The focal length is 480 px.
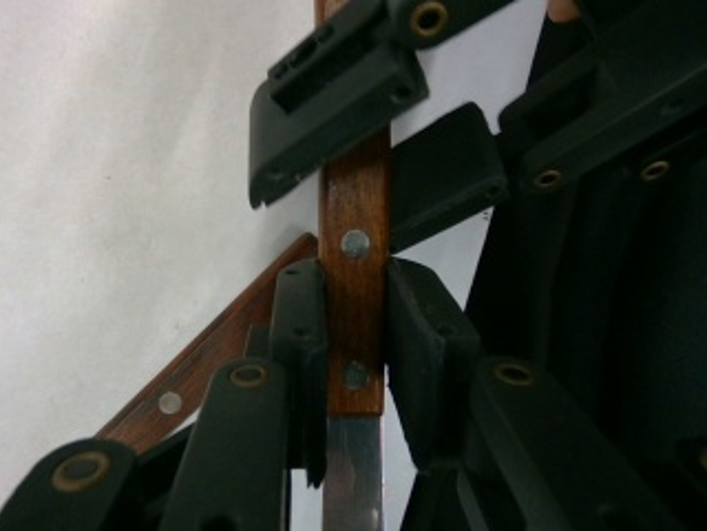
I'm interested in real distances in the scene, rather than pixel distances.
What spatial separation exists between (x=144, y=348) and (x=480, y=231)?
114 mm

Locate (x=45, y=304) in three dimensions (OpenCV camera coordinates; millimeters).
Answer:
(-85, 11, 124)

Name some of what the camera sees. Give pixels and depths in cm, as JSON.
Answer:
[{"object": "knife", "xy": [354, 266], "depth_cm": 8.9}]

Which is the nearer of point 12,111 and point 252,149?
point 252,149

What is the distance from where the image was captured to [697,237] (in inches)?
8.64

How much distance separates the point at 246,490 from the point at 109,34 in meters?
0.133

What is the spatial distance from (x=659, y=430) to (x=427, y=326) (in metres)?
0.194

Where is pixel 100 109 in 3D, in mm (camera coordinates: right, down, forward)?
(-71, -44, 128)

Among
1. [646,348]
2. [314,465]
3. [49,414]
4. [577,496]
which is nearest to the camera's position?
[577,496]

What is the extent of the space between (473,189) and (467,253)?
0.065m

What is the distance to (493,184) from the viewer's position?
0.336 ft

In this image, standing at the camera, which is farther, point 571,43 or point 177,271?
point 571,43

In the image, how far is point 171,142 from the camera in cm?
13.5

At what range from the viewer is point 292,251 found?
0.463 ft

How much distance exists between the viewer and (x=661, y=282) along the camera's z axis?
0.222 meters

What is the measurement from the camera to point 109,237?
12.9 cm

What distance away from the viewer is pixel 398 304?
8.4 cm

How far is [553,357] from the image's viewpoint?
22.7 cm
